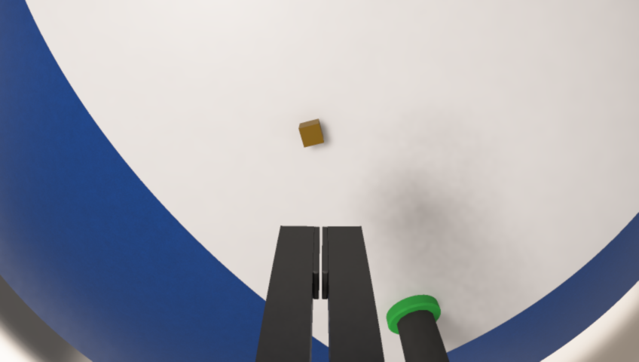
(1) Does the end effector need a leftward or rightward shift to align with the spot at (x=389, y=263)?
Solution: Right!
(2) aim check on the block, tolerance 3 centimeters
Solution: Yes.
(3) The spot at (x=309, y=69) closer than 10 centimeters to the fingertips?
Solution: No.
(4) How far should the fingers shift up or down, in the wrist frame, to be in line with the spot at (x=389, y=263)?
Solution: Go 19.5 centimeters down.
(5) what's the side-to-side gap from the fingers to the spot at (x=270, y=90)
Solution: Close to 4.8 centimeters to the left.
